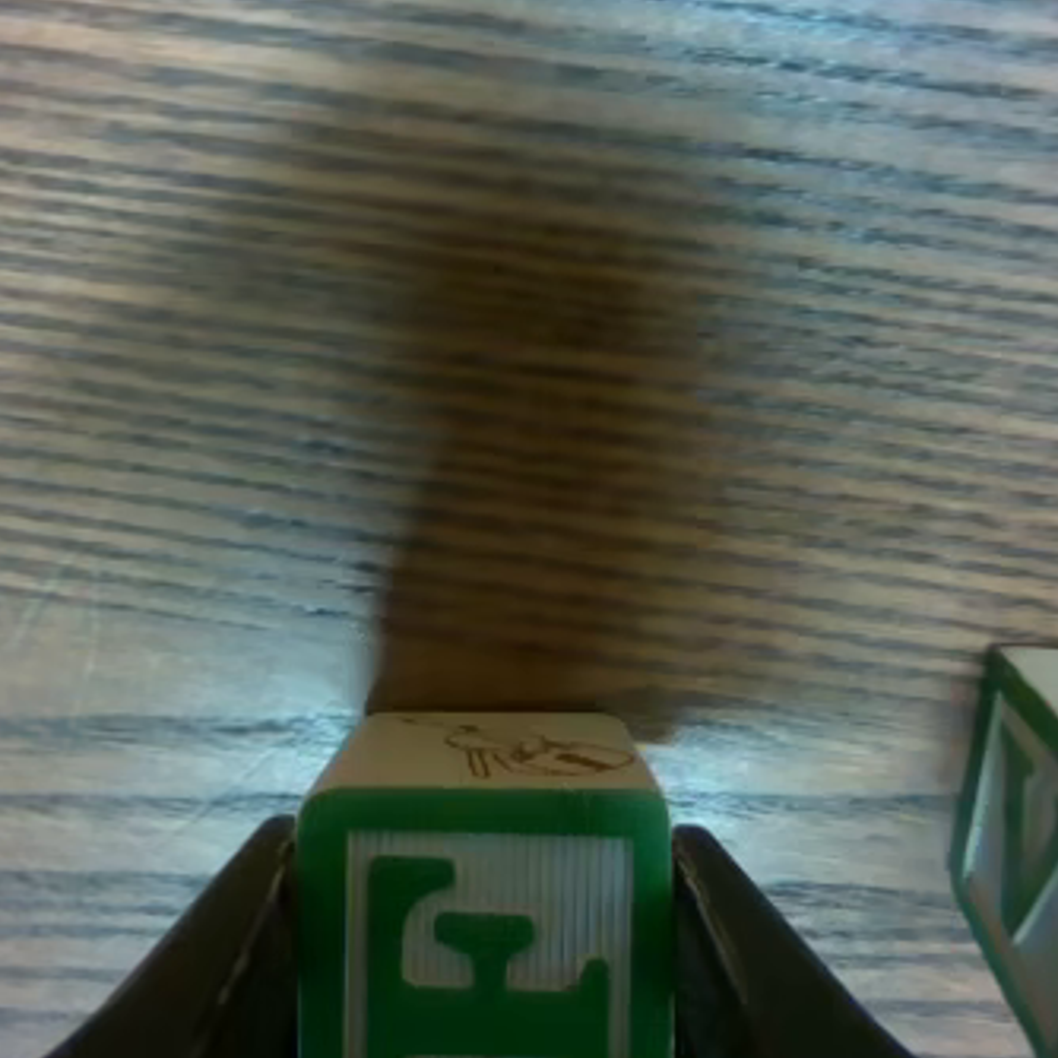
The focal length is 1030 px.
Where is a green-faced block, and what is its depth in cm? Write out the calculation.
Location: (483, 825)
Endpoints: (299, 896), (669, 896)
Size in the image = 669 - 299 = 370 px
Actual size ≈ 2.9 cm
Distance = focal length * actual size / size in the image = 1030 * 2.9 / 370 = 8.1 cm
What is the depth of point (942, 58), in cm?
9.0
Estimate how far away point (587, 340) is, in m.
0.10
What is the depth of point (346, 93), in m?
0.10
